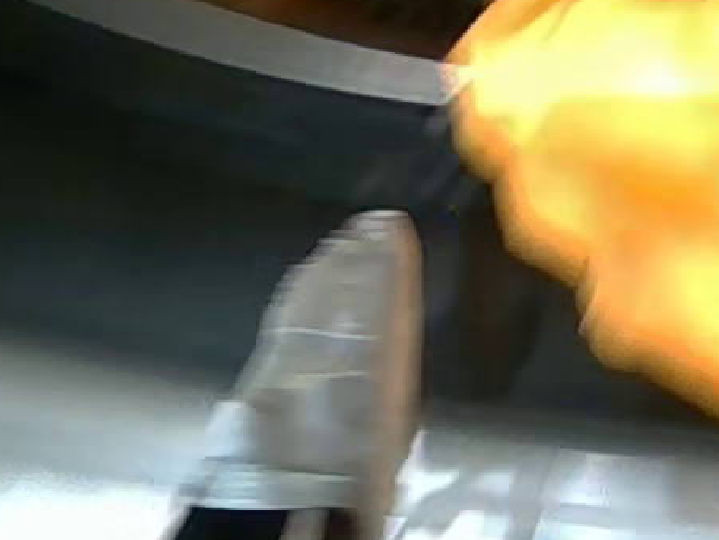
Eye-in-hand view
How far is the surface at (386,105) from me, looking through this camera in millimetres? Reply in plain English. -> Roughly 298 mm from the viewpoint.
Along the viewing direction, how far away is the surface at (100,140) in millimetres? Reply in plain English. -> Around 289 mm.
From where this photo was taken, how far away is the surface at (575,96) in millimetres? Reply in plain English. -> 240 mm from the camera.
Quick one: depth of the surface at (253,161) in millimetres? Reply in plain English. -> Its depth is about 299 mm.
